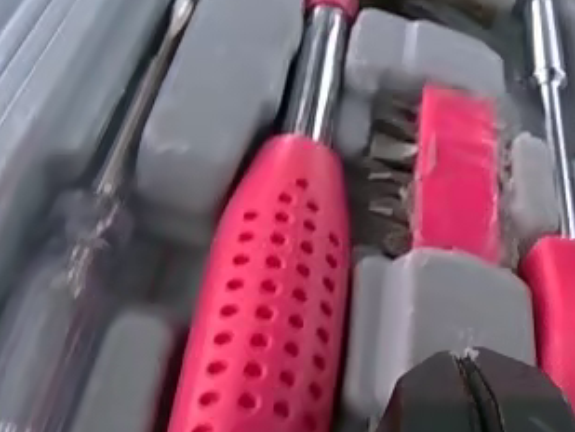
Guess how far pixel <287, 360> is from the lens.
10 centimeters.
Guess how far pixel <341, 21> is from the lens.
15 centimeters.
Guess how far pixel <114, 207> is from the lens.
11 centimeters.
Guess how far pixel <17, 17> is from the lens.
12 centimeters.
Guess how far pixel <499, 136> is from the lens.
14 centimeters.
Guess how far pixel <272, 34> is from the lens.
14 centimeters.
